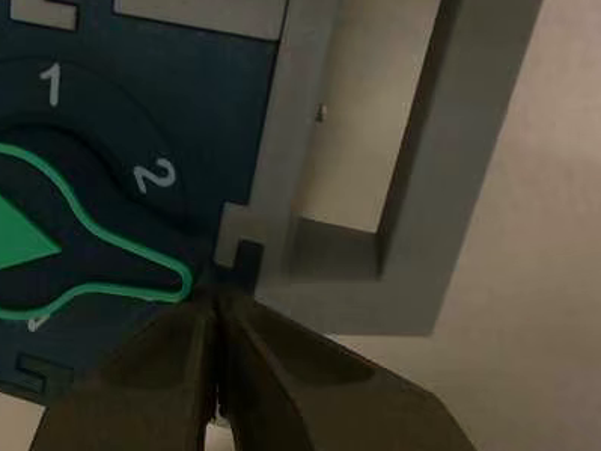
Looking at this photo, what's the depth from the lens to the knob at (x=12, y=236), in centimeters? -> Looking through the camera, the knob at (x=12, y=236) is about 13.2cm away.
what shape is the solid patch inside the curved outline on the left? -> it looks like a triangle with its tip pointing right.
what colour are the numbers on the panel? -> white or light grey
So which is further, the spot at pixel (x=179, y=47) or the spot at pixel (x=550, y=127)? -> Out of the spot at pixel (x=179, y=47) and the spot at pixel (x=550, y=127), the one further from the camera is the spot at pixel (x=550, y=127).
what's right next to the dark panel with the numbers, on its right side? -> a grey frame with an opening
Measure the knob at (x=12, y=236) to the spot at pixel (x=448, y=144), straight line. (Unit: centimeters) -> Going straight from the knob at (x=12, y=236) to the spot at pixel (x=448, y=144) covers 9.5cm.
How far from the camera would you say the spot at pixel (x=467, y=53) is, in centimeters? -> Relative to the camera, the spot at pixel (x=467, y=53) sits at a depth of 13.3cm.
